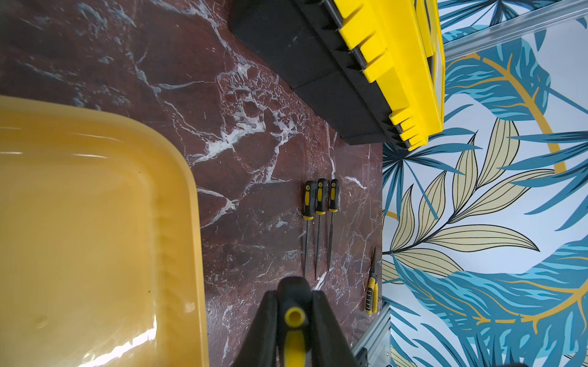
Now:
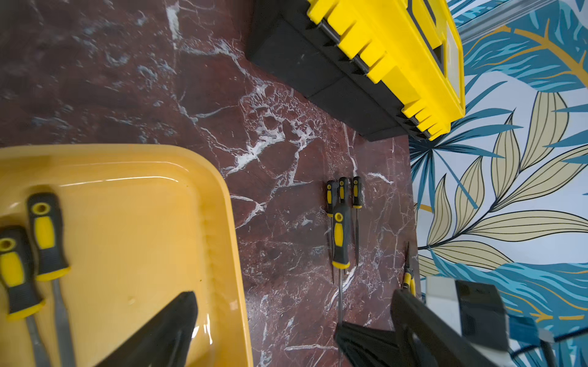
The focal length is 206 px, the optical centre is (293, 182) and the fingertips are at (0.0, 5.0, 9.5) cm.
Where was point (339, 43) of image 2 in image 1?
[341, 28]
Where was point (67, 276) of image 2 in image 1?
out of view
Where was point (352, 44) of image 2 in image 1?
[354, 32]
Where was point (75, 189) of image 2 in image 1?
out of view
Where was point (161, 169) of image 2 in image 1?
[106, 147]
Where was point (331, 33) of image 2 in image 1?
[334, 14]
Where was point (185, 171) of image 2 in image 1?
[138, 153]
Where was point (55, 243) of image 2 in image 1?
out of view
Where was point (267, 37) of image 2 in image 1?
[256, 7]
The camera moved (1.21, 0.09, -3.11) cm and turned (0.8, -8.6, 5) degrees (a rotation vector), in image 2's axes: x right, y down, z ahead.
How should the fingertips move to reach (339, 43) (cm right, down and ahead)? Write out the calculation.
In image 1: (341, 28)
Lens distortion: small
Corrected for the turn = (341, 28) rotated by (-0.8, 8.6, -5) degrees = (360, 21)
Disparity in y = 21 - 43 = -22 px
Pixels from centre = 21 - 182 = -161 px
Depth = (focal length * move down - pixels from centre * move ahead) / disparity = (206 * 0.09 - (-161) * (-3.11)) / (-22) = (18.54 - 500.71) / (-22) = -482.17 / (-22) = 21.9 cm
Right of the camera ~ 4.8 cm
Down from the camera ~ -13.9 cm
Offset = (right, down, depth) - fingertips = (4.8, -13.9, 21.9) - (0.0, 5.0, 9.5) = (4.8, -18.9, 12.4) cm
If I closed now, would that point be between the fingertips? no
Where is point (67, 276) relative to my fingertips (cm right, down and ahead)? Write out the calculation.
In image 1: out of view, so can't triangulate
Estimated depth ~ 16.6 cm
Right of the camera ~ -18.3 cm
Down from the camera ~ 7.1 cm
Offset = (right, down, depth) - fingertips = (-18.3, 7.1, 16.6) - (0.0, 5.0, 9.5) = (-18.3, 2.1, 7.1) cm
If I closed now, would that point be between the fingertips? no
